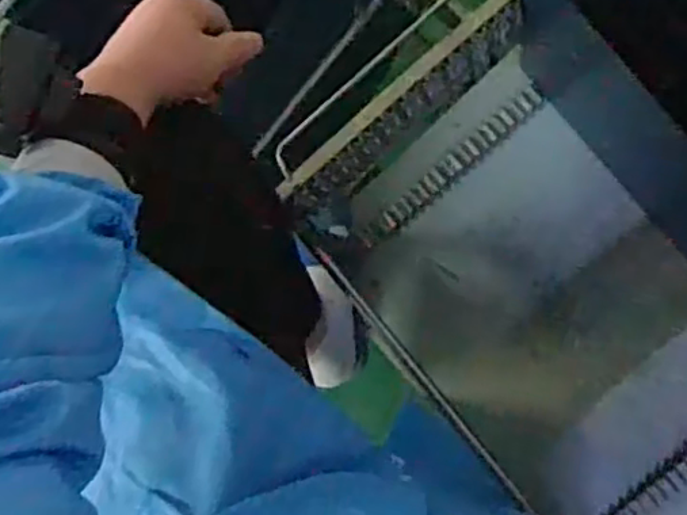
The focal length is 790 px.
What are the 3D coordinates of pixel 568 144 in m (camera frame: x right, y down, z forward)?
(0.277, -0.138, 0.940)

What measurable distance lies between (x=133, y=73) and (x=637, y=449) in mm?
713

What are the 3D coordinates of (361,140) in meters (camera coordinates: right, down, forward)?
(0.020, -0.114, 0.771)

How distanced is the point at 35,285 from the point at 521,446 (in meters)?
0.68

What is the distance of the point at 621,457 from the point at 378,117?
1.636ft

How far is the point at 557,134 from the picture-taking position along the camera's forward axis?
0.94 meters

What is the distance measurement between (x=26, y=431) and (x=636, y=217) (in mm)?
761

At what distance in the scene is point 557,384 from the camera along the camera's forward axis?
37.03 inches

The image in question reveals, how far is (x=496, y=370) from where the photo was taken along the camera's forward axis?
0.96 metres

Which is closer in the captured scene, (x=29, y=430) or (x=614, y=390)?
(x=29, y=430)

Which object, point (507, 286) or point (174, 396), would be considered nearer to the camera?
point (174, 396)

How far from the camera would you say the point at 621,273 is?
0.94 meters

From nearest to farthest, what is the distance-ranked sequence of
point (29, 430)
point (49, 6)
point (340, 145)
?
point (29, 430) < point (340, 145) < point (49, 6)

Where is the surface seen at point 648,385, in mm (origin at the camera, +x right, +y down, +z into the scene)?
(368, 155, 917)

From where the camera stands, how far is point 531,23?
3.006 feet

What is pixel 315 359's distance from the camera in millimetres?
881

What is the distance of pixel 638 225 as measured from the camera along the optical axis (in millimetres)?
928

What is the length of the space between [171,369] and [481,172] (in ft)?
1.78

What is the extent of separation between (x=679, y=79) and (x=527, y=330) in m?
0.40

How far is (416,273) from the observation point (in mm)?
971

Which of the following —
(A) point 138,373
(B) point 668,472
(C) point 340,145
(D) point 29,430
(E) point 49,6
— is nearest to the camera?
(D) point 29,430

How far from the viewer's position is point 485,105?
95.1cm
